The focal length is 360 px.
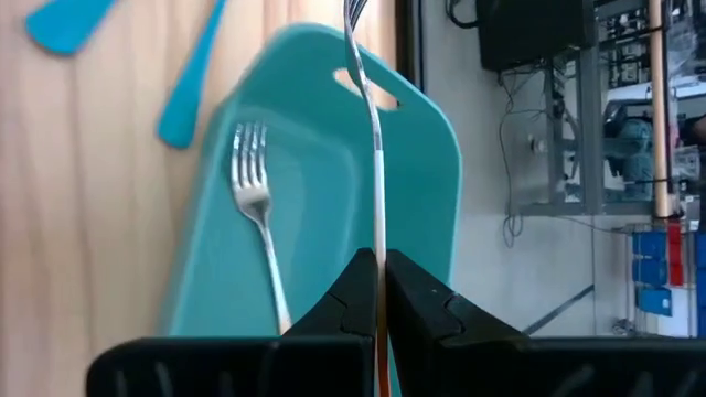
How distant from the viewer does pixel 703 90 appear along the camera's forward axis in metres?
2.245

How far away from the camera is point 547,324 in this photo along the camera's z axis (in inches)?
108.02

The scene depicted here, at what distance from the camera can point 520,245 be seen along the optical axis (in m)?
2.471

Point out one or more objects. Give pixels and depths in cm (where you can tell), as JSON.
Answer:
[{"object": "teal bin", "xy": [431, 165], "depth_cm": 22.8}, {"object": "slim metal fork", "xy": [378, 143]}]

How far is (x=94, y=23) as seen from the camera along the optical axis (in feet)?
0.513

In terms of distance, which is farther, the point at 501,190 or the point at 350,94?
the point at 501,190

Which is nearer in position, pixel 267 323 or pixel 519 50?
pixel 267 323

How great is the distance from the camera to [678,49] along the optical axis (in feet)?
6.257

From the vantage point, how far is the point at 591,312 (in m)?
3.281

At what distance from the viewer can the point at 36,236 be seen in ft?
0.469

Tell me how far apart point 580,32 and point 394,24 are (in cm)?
196.7

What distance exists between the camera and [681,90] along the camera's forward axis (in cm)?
229.5

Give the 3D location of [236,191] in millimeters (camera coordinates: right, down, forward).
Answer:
(-63, -5, 198)

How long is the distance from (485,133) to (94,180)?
2242 millimetres

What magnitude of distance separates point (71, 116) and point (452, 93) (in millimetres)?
1948

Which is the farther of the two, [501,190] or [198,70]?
[501,190]

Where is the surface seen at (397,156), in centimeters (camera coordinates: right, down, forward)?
(3.1, -2.9, 23.4)

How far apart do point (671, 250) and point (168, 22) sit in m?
4.901
